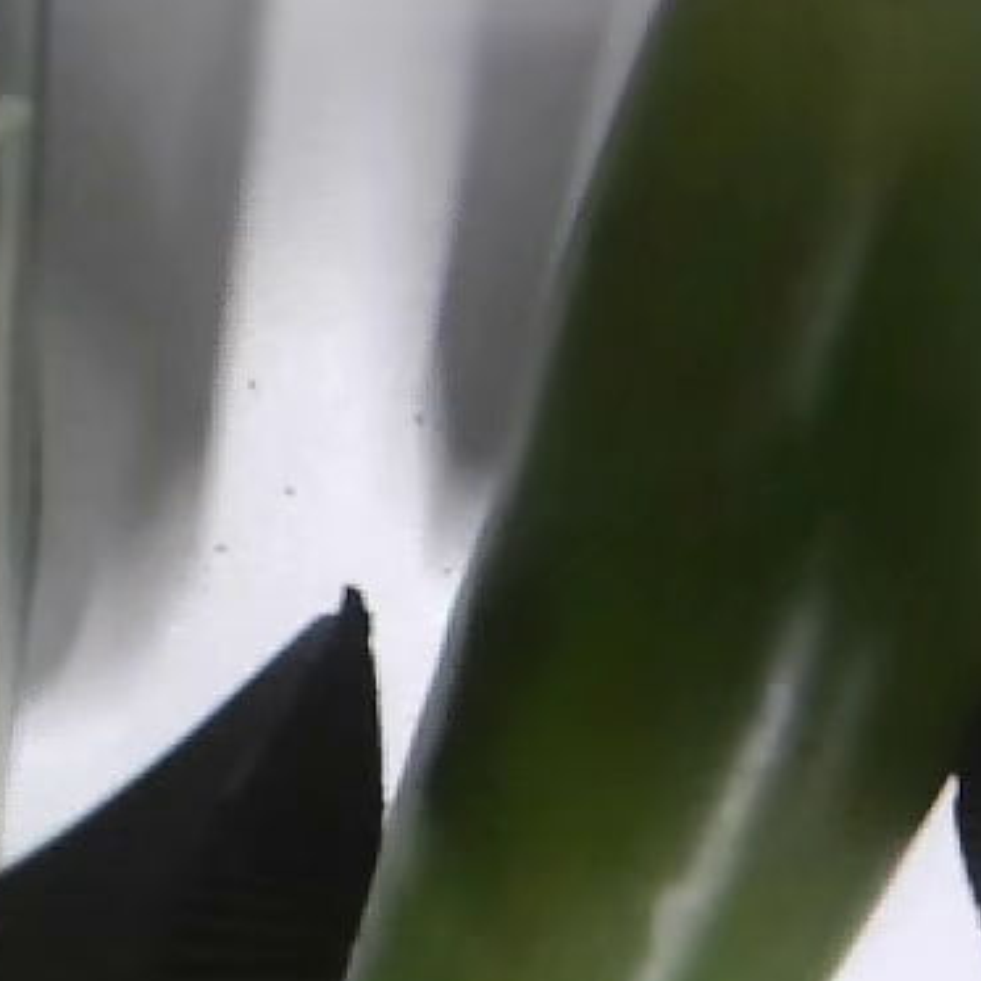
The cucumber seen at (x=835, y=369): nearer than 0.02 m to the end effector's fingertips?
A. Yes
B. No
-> B
